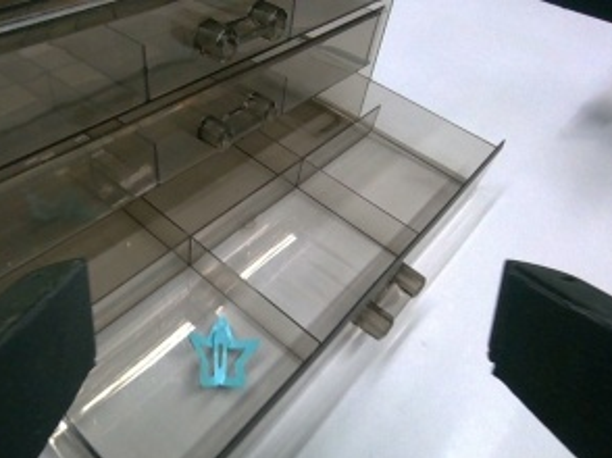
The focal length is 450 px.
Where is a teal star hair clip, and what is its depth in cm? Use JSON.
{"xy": [213, 346], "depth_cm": 16.1}
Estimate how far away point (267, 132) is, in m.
0.254
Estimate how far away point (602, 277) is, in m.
0.207
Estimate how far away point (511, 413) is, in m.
0.159
